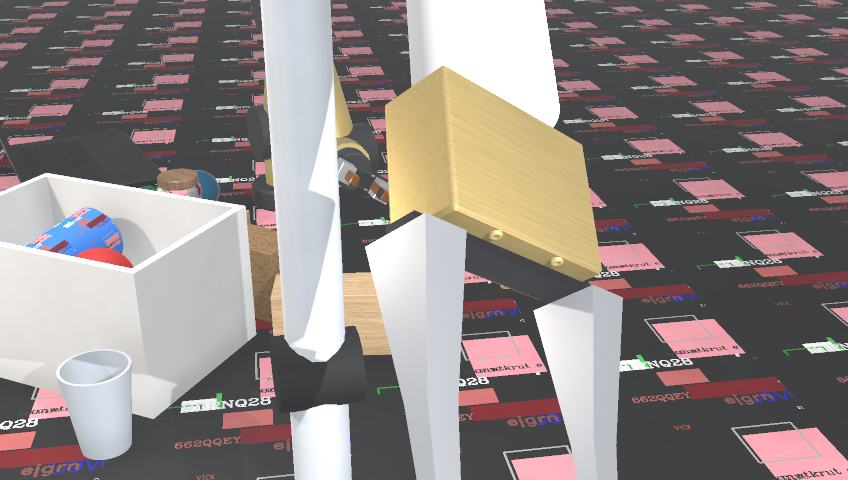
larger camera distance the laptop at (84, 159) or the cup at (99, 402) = laptop
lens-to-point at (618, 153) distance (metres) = 1.83
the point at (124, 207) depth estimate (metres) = 1.18
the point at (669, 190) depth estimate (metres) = 1.64
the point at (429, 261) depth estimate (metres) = 0.31
